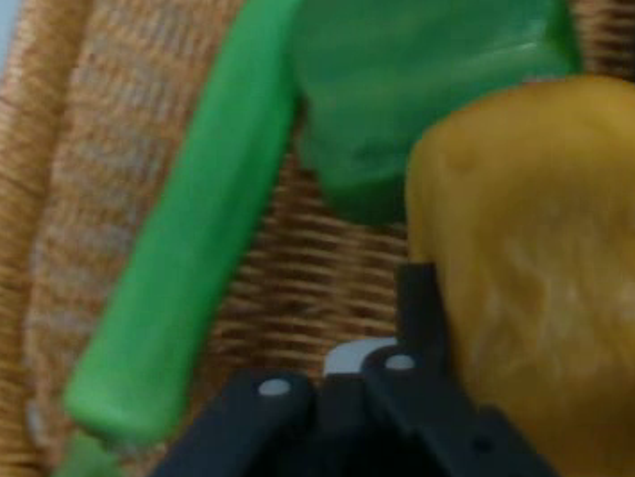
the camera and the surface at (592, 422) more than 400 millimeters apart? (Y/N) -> N.
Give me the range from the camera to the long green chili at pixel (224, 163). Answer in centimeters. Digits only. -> 30.0
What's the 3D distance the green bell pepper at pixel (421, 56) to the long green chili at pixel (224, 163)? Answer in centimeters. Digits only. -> 6.2
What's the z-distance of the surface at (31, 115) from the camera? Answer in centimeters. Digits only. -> 31.3
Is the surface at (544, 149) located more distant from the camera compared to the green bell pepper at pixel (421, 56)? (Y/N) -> N.
